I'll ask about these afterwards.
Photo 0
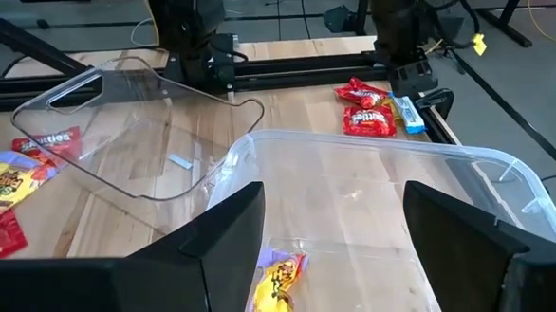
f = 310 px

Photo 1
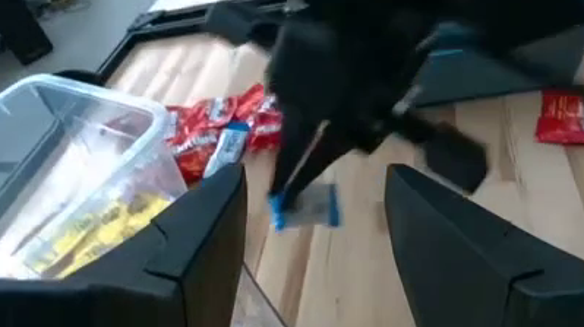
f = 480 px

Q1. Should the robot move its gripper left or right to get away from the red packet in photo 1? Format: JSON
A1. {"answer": "left"}

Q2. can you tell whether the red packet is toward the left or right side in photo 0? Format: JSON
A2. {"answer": "left"}

